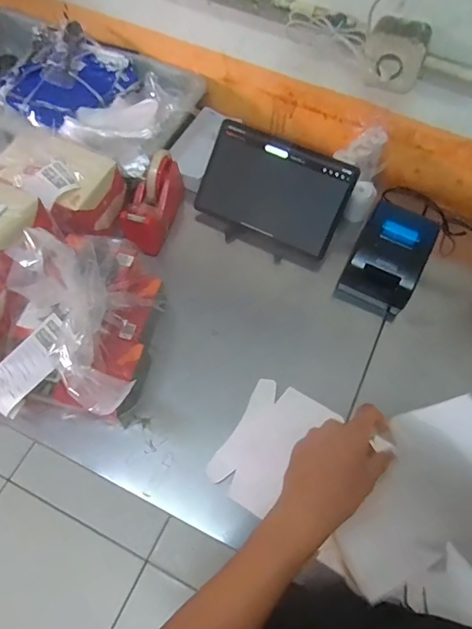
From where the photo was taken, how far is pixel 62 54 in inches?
32.79

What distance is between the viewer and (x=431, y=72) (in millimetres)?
662

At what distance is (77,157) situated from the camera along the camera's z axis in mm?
687

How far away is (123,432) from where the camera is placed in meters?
0.641

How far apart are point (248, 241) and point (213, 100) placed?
0.314 metres

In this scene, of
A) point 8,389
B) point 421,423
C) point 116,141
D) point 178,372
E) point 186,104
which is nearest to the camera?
point 421,423

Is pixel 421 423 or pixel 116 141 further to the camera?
pixel 116 141

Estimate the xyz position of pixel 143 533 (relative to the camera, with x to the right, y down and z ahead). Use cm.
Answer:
(-27.3, 64.5, 131.9)

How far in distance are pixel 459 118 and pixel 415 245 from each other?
212 millimetres

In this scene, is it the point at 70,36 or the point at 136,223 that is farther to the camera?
the point at 70,36

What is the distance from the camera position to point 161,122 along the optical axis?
767 millimetres

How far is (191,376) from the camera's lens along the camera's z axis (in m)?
0.669

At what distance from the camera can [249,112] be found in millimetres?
875

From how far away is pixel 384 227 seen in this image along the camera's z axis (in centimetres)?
71.8

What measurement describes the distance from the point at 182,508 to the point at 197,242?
444 millimetres

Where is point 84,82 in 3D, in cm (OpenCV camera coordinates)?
(-27.8, -42.6, 82.4)

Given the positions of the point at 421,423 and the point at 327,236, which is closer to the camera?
the point at 421,423

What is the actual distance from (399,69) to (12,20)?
2.661 feet

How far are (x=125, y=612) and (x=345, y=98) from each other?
4.447 feet

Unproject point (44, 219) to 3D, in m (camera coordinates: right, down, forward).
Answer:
(-0.269, -0.133, 0.631)

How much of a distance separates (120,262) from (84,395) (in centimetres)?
24.6

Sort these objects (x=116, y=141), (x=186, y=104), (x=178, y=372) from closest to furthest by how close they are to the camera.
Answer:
(x=178, y=372) → (x=116, y=141) → (x=186, y=104)

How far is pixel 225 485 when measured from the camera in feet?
1.985
